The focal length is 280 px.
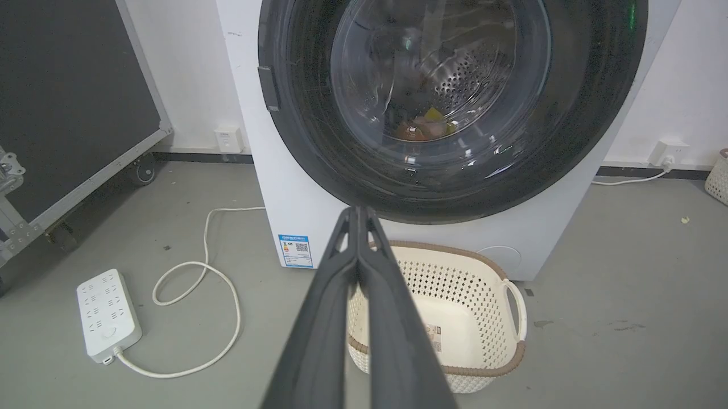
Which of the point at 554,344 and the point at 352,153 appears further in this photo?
the point at 554,344

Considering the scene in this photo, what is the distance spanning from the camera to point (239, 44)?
40.0 centimetres

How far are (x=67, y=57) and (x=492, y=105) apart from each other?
105.8cm

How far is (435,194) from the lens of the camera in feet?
1.592

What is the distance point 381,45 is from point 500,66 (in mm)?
182

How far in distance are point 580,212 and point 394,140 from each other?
78.3 centimetres

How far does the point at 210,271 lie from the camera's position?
0.735 metres

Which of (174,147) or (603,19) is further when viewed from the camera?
(174,147)

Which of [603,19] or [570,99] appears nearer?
[603,19]

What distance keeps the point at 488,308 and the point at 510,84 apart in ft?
1.379

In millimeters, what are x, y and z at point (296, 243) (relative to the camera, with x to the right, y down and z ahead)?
(-154, 106, 645)

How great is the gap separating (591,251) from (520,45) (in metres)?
0.678

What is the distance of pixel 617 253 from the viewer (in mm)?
760

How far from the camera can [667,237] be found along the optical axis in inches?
31.42

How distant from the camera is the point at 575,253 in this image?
76.7 centimetres

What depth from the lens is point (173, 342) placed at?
1.922ft

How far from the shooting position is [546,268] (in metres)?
0.727

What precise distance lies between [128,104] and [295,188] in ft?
2.668

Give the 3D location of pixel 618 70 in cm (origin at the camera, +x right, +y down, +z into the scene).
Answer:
(32.5, -16.3, 33.6)

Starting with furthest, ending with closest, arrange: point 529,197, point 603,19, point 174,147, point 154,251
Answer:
1. point 174,147
2. point 154,251
3. point 529,197
4. point 603,19

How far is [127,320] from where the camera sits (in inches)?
23.44

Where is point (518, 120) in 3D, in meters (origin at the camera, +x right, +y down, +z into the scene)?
(0.243, -0.122, 0.430)

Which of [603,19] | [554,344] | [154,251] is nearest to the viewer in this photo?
[603,19]
